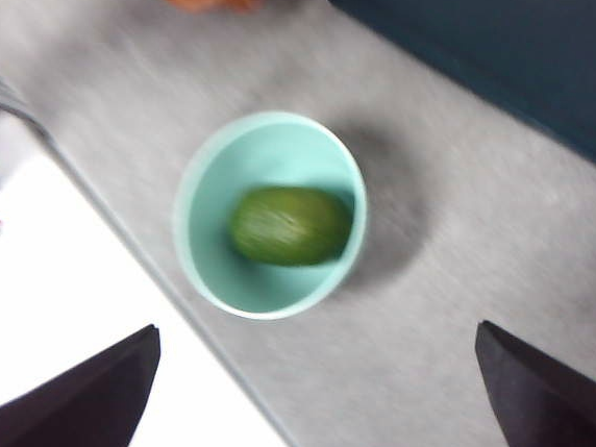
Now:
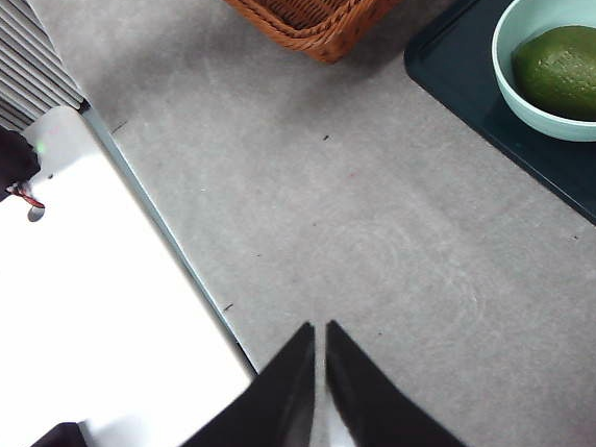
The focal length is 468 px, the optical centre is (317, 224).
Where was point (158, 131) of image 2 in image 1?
[94, 124]
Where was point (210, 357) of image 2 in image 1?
[179, 351]
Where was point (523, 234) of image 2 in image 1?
[475, 169]
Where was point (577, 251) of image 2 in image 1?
[536, 178]
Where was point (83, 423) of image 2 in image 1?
hidden
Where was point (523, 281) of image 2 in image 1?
[479, 222]
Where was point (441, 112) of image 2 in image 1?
[372, 43]
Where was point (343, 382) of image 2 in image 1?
on the gripper
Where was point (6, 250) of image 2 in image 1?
out of view
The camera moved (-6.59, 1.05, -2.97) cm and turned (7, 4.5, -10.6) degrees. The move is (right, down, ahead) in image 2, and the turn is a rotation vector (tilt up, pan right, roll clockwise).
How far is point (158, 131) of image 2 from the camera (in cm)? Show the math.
Same point in image 1: (94, 124)
Lens distortion: small
Without the rotation = (94, 124) rotated by (-7, -4.5, 10.6) degrees = (71, 136)
Parallax in x = 71 − 158 = -87 px
Pixels from centre = 71 − 317 = -246 px
Depth = (focal length × move right − pixels from centre × move ahead) ÷ parallax = (468 × (-6.59) − (-246) × (-2.97)) ÷ (-87) = (-3084.12 − 730.62) ÷ (-87) = -3814.74 ÷ (-87) = 43.8 cm
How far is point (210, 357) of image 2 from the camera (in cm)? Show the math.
Same point in image 1: (179, 351)
Lens distortion: small
Without the rotation = (179, 351) rotated by (-7, -4.5, 10.6) degrees = (104, 386)
Parallax in x = 104 − 210 = -106 px
Pixels from centre = 104 − 317 = -213 px
Depth = (focal length × move right − pixels from centre × move ahead) ÷ parallax = (468 × (-6.59) − (-213) × (-2.97)) ÷ (-106) = (-3084.12 − 632.61) ÷ (-106) = -3716.73 ÷ (-106) = 35.1 cm
